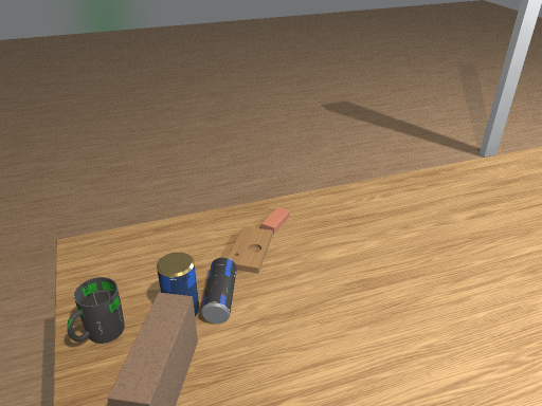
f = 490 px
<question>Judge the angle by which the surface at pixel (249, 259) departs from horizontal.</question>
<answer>roughly 0°</answer>
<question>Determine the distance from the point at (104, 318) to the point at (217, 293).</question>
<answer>roughly 20 centimeters</answer>
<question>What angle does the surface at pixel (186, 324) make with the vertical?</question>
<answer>roughly 2°</answer>
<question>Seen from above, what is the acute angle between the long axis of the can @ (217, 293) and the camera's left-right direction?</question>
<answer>roughly 88°</answer>
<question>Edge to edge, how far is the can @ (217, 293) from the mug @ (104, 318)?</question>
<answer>roughly 14 centimeters</answer>
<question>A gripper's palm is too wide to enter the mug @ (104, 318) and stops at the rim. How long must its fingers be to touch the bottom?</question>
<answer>roughly 9 centimeters</answer>
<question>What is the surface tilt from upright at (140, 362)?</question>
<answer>roughly 90°</answer>
